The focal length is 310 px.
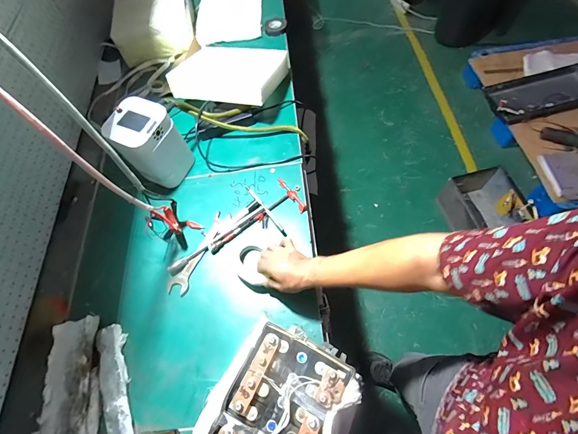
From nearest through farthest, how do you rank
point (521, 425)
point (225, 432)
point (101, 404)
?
point (521, 425), point (225, 432), point (101, 404)

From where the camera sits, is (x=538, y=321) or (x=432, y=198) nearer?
(x=538, y=321)

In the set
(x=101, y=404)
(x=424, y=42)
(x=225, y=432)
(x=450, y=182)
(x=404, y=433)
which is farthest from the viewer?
(x=424, y=42)

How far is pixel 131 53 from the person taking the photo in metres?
1.04

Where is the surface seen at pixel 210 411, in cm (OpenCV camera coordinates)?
(-11.0, 27.0, 42.5)

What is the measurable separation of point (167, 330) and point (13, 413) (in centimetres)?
39.7

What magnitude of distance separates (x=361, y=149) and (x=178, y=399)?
1535mm

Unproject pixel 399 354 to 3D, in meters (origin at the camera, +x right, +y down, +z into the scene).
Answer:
(0.462, 0.577, 1.282)

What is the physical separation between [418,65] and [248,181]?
5.888 feet

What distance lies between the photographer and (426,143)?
1766mm

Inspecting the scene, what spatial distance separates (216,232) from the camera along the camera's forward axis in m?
0.77

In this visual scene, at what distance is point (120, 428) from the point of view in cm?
59.8

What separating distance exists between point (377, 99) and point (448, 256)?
6.118 feet

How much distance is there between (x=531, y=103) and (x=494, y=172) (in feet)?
1.88

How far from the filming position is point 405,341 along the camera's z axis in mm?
1300

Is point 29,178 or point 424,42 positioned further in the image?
point 424,42

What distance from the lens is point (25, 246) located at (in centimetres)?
78.1

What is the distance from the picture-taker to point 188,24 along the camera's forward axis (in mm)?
1052

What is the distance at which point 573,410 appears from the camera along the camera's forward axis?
0.661 feet

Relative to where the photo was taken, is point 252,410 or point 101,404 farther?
point 101,404

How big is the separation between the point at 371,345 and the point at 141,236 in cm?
102.4

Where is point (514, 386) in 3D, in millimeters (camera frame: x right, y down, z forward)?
(181, 136, 245)

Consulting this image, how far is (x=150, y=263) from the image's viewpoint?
763 millimetres
